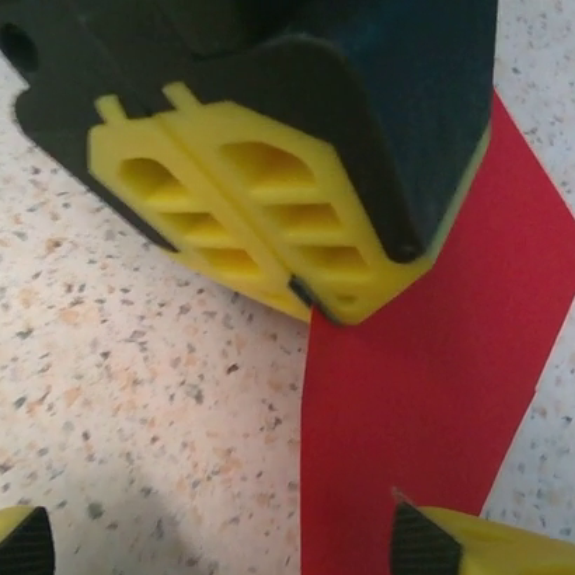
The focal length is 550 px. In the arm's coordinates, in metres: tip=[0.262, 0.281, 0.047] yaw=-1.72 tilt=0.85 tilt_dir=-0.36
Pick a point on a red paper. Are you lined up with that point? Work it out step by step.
Red paper: at (420, 391)
Where the gripper would land if lowered straight down: (184, 536)
Error right in the image ≈ 0.061 m
Error up in the image ≈ 0.036 m
Image right, in the arm's axes = (cos(yaw), sin(yaw)) = (cos(-1.72), sin(-1.72)) = (-0.149, -0.989)
Image up, in the arm's axes = (-sin(yaw), cos(yaw)) = (0.989, -0.149)
Move = error right * image right + error up * image up = 0.061 * (-0.149, -0.989) + 0.036 * (0.989, -0.149) = (0.027, -0.066) m
Target = tip + move = (0.262, 0.281) + (0.027, -0.066) = (0.289, 0.215) m
Length of the move = sqrt(0.027^2 + (-0.066)^2) = 0.071 m
Lined up (within 0.02 m)? 0.071 >= 0.02, so no
